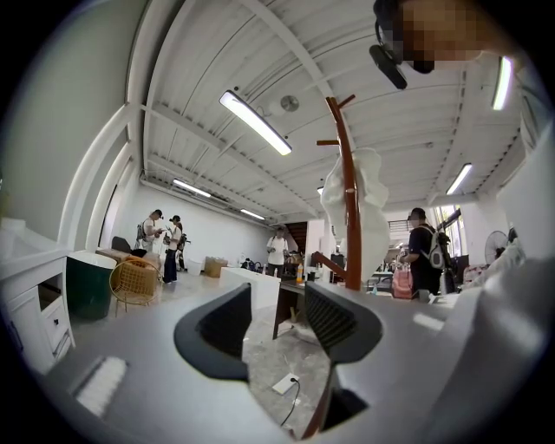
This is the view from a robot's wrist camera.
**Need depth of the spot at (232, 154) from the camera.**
222.5 centimetres.

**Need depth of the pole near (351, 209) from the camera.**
23.4 centimetres.

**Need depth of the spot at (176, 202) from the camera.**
377.7 centimetres.

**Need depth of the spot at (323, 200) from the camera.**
35.0 centimetres.

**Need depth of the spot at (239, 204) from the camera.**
467.9 centimetres.

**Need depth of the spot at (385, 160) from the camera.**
191.8 centimetres.

